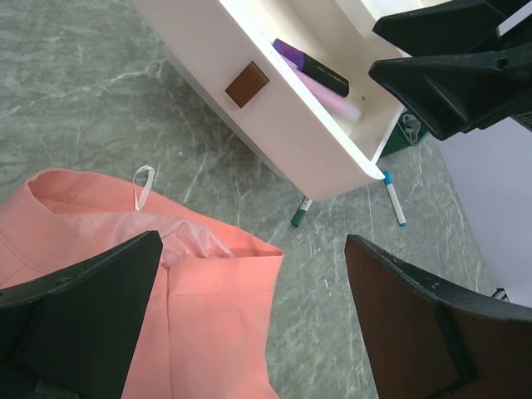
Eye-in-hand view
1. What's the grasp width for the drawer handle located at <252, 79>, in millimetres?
Approx. 20 millimetres.
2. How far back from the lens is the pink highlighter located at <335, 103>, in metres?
Approx. 0.368 metres.
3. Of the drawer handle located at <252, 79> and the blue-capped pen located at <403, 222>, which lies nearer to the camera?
The drawer handle.
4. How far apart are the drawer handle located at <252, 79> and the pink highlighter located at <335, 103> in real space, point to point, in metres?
Approx. 0.146 metres.
